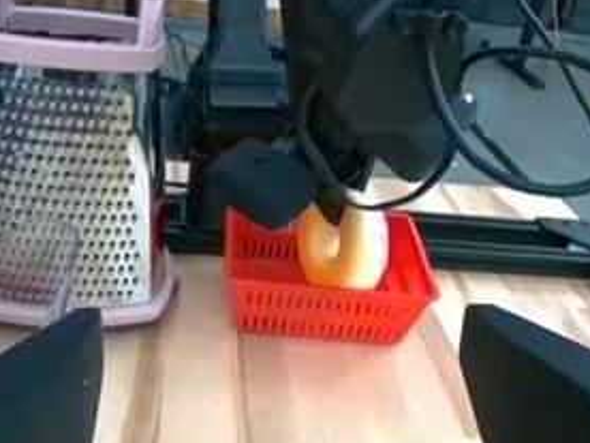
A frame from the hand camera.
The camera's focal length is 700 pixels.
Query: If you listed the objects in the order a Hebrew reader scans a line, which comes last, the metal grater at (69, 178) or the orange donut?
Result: the metal grater
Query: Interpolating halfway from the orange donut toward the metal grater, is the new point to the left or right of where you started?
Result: left
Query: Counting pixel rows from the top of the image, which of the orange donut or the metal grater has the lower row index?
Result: the metal grater
